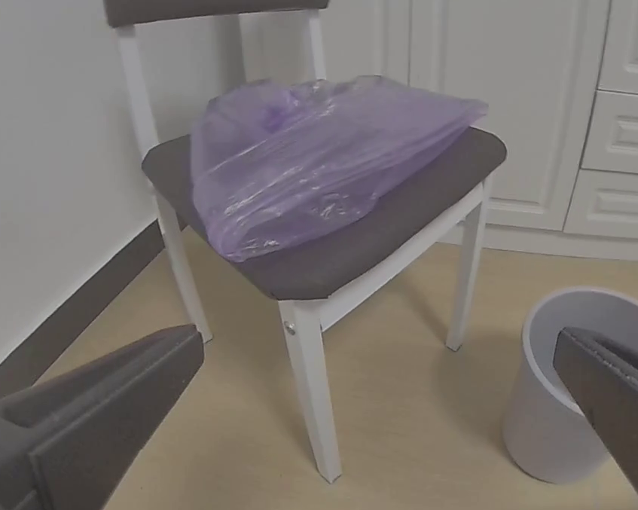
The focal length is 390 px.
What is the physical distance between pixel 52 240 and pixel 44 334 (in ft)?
0.62

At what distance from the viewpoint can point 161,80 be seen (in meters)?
0.88

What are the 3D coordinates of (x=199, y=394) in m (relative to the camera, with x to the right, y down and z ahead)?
(-0.216, 0.256, 0.714)

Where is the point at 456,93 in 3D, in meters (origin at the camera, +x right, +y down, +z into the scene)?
(0.283, -0.324, 0.721)

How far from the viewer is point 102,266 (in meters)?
0.86

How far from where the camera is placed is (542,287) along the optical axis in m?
0.83

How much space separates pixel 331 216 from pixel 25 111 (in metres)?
0.64

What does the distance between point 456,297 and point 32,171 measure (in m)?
0.79

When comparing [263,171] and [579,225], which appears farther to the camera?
[579,225]

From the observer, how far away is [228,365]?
29.93 inches

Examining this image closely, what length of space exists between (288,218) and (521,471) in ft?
1.84

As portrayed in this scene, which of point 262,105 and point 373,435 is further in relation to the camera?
point 373,435

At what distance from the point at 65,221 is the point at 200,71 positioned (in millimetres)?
542

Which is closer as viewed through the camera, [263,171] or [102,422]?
[102,422]

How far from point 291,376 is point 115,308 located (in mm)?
446

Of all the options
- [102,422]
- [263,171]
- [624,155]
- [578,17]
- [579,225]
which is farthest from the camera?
[579,225]

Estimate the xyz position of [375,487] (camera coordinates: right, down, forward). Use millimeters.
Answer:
(74, 355, 572)

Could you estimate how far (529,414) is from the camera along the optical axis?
0.47 metres

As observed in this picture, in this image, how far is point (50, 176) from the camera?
0.68m

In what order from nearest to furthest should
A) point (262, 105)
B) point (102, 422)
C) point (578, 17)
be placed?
point (102, 422), point (262, 105), point (578, 17)

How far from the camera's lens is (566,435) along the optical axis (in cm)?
42.3

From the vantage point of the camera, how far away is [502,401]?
2.117ft

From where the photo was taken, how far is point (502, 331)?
0.76 meters
